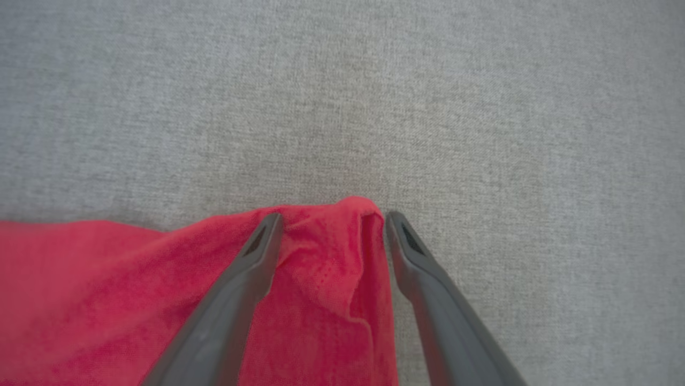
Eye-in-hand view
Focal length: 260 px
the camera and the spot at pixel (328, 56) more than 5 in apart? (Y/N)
N.
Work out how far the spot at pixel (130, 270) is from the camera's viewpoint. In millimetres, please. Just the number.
90
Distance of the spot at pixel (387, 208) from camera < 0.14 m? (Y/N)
Y.
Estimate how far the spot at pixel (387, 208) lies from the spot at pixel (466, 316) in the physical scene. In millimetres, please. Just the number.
49
